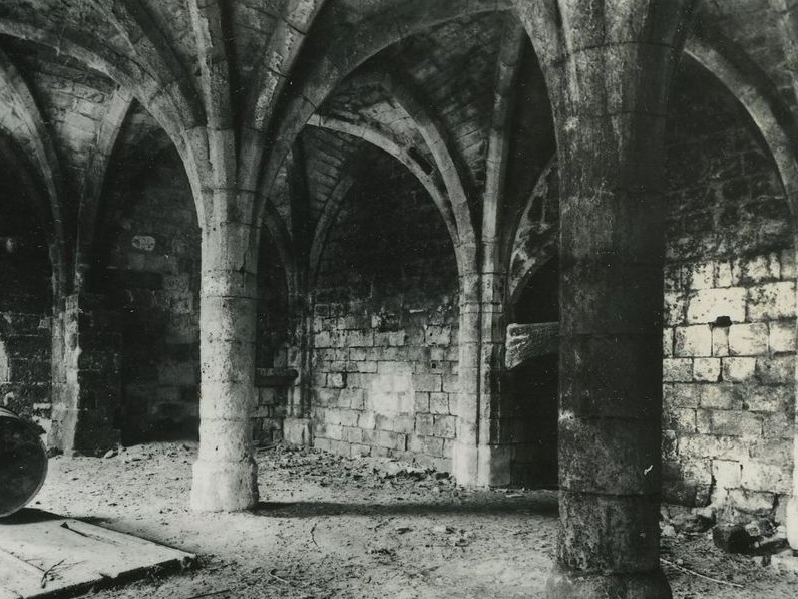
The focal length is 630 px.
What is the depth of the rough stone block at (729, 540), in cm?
496.9
